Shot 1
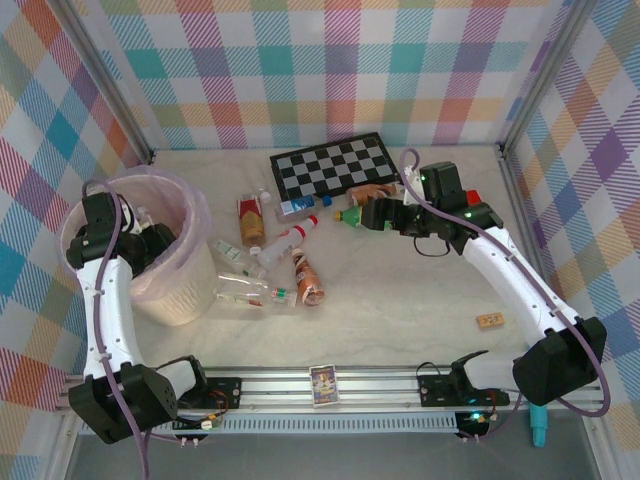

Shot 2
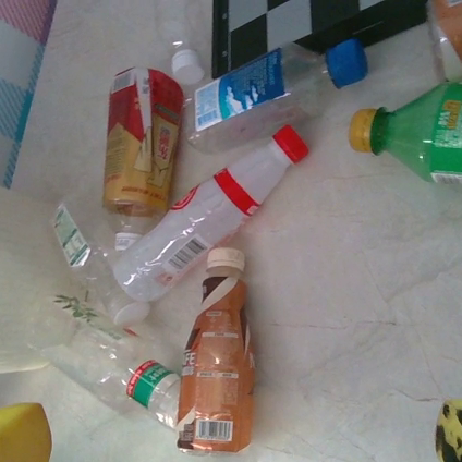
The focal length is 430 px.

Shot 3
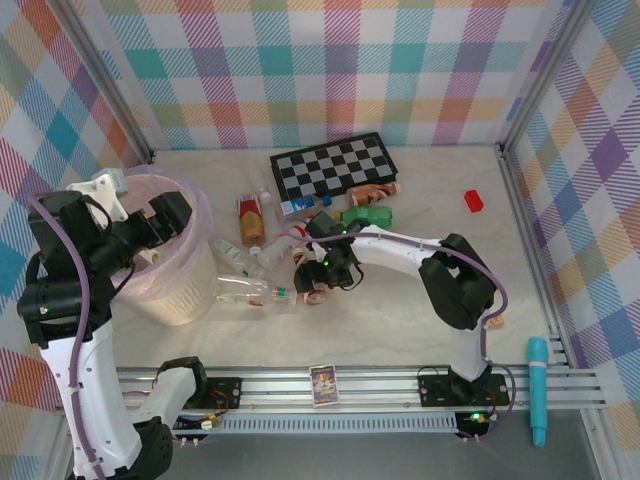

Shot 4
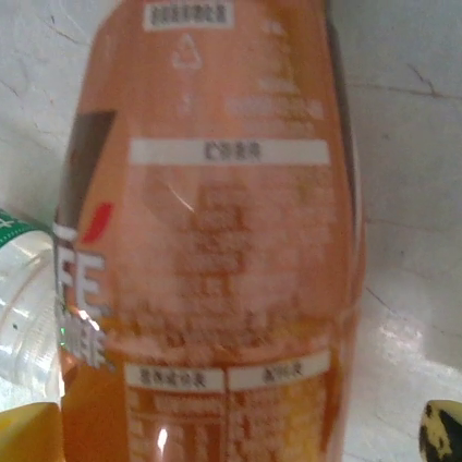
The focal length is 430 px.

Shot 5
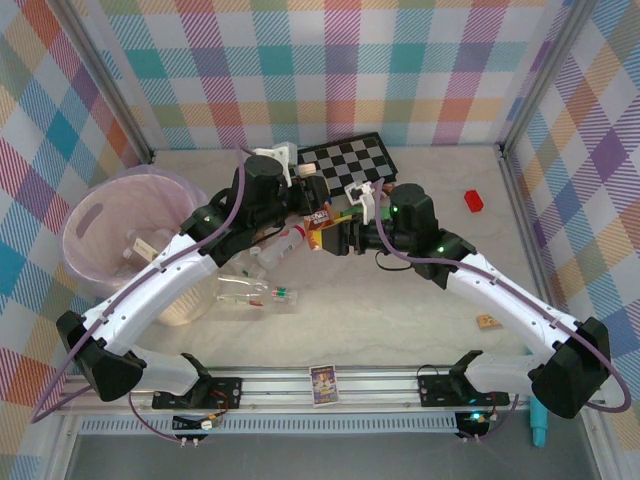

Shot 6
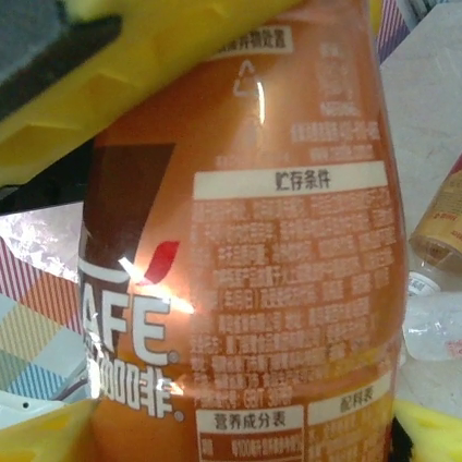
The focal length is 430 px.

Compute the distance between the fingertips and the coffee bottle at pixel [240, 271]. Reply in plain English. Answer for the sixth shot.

The separation between the fingertips and the coffee bottle at pixel [240, 271] measures 4.5cm.

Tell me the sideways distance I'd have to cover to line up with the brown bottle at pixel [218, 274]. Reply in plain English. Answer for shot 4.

The left/right gap between the gripper fingers and the brown bottle at pixel [218, 274] measures 0.4cm to the left.

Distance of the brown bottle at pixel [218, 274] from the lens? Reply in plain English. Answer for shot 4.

The camera is separated from the brown bottle at pixel [218, 274] by 6.0cm.

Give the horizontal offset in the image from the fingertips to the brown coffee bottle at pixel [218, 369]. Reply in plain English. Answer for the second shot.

The off-center distance of the brown coffee bottle at pixel [218, 369] from the gripper centerline is 1.5cm to the left.

